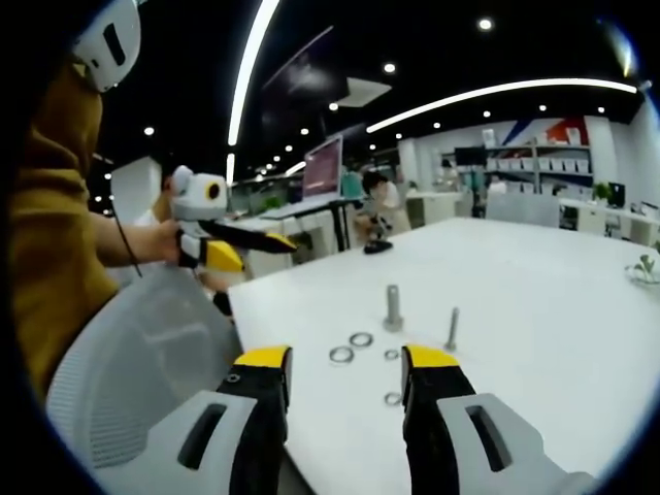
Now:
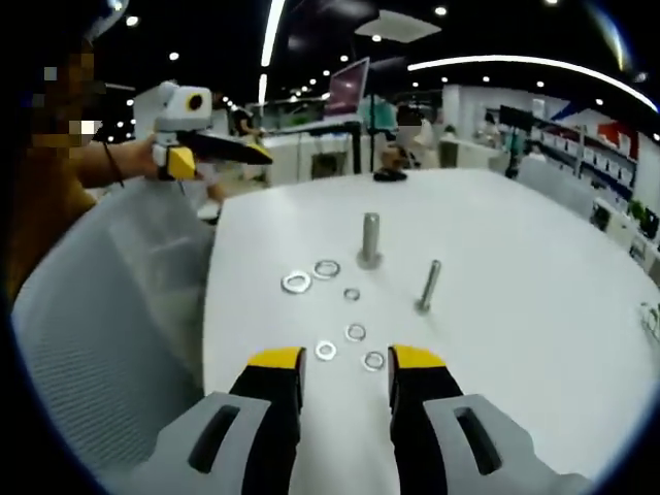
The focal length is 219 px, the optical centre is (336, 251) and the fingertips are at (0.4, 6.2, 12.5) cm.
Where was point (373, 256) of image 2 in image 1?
[398, 319]
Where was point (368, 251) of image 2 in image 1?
[393, 317]
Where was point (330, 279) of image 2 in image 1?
[369, 347]
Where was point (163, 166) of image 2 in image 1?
[197, 258]
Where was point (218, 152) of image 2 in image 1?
[241, 242]
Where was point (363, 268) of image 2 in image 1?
[392, 331]
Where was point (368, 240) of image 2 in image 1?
[392, 309]
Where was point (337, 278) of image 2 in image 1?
[375, 344]
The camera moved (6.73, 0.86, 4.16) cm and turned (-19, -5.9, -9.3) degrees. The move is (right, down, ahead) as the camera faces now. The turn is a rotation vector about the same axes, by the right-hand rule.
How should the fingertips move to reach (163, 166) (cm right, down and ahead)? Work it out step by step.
Match in image 1: (197, 258)
Lens distortion: too large to triangulate
Depth: about 16.9 cm
Right of the camera: about -18.9 cm
Down from the camera: about -9.3 cm
From the fingertips = (right, down, depth) - fingertips = (-18.9, -9.3, 16.9) - (0.4, 6.2, 12.5) = (-19.3, -15.5, 4.4) cm
Is that point where the fingertips would close? no
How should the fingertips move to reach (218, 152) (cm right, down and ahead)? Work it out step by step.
Match in image 1: (241, 242)
Lens distortion: too large to triangulate
Depth: about 23.0 cm
Right of the camera: about -15.2 cm
Down from the camera: about -12.8 cm
From the fingertips = (right, down, depth) - fingertips = (-15.2, -12.8, 23.0) - (0.4, 6.2, 12.5) = (-15.6, -19.0, 10.5) cm
Is that point where the fingertips would close? no
